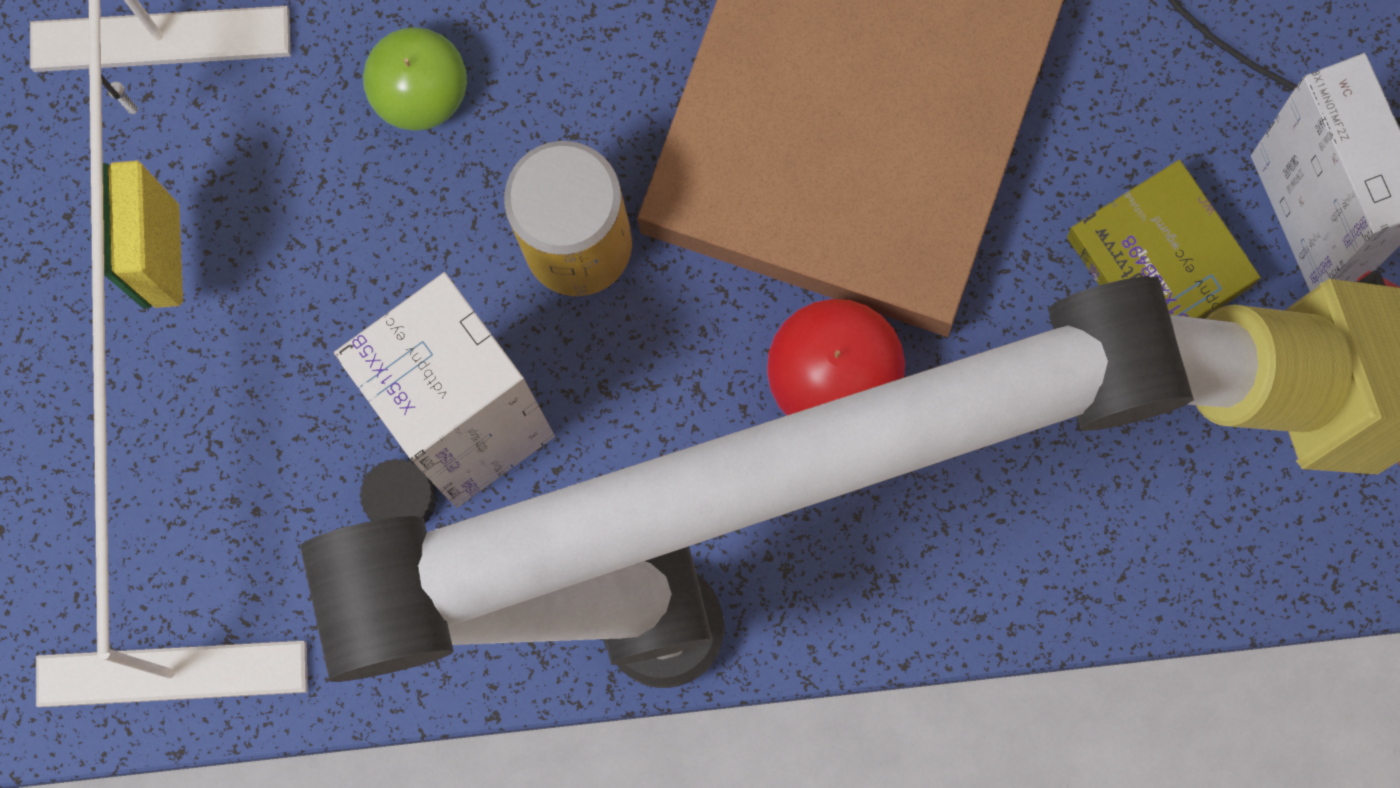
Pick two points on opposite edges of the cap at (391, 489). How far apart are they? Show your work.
Physical size: about 4.5 cm
Endpoints: (360, 488), (435, 491)
Size in pixels = sqrt((435 - 360)^2 + (491 - 488)^2) = 75 px
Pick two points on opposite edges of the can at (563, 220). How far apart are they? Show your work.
Physical size: about 6.3 cm
Endpoints: (517, 238), (622, 198)
Size in pixels = sqrt((622 - 517)^2 + (238 - 198)^2) = 112 px
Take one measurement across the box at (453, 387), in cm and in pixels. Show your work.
Physical size: about 7.3 cm
Endpoints: (391, 432), (503, 351)
Size in pixels = sqrt((503 - 391)^2 + (432 - 351)^2) = 138 px
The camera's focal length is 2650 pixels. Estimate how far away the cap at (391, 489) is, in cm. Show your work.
Depth = focal length * physical size / size in pixels = 2650 * 4.5 / 75 = 159.0 cm
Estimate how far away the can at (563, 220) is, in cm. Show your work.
Depth = focal length * physical size / size in pixels = 2650 * 6.3 / 112 = 149.1 cm
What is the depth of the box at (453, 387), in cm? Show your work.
Depth = focal length * physical size / size in pixels = 2650 * 7.3 / 138 = 140.2 cm
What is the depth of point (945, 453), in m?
1.201
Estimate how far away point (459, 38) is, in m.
1.640
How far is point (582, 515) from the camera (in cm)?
114.3
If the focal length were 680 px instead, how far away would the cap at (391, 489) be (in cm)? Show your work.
Depth = focal length * physical size / size in pixels = 680 * 4.5 / 75 = 40.8 cm
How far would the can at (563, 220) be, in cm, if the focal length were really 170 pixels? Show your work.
Depth = focal length * physical size / size in pixels = 170 * 6.3 / 112 = 9.6 cm
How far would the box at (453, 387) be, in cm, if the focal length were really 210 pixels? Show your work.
Depth = focal length * physical size / size in pixels = 210 * 7.3 / 138 = 11.1 cm
